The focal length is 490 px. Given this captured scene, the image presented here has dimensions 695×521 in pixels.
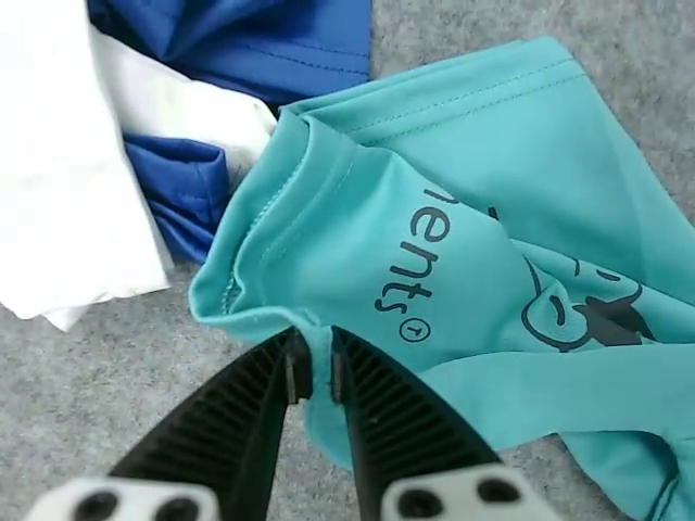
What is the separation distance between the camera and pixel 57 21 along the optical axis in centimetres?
12.1

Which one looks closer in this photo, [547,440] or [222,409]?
[222,409]

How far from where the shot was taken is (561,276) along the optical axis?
6.72 inches

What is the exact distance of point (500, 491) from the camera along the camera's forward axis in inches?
2.93

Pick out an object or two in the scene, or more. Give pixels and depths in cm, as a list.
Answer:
- teal shirt (456,195): 17.1 cm
- blue shirt (250,43): 16.0 cm

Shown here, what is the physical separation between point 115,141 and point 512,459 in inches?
7.45

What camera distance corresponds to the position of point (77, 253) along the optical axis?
14.1 cm

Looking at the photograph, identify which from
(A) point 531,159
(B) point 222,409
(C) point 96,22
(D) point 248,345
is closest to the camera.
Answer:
(B) point 222,409

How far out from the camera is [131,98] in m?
0.135

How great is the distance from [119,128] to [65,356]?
0.109 metres

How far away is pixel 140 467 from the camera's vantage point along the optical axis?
0.083 metres

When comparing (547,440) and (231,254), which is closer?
(231,254)

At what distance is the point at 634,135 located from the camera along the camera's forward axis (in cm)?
18.4

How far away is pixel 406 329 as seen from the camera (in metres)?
0.167

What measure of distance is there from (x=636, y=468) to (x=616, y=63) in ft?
0.494

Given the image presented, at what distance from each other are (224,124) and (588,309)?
0.136 meters

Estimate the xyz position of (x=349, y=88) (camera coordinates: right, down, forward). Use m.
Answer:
(0.004, -0.057, 0.169)

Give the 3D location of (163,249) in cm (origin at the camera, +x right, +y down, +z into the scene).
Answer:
(-5.2, -0.2, 14.8)
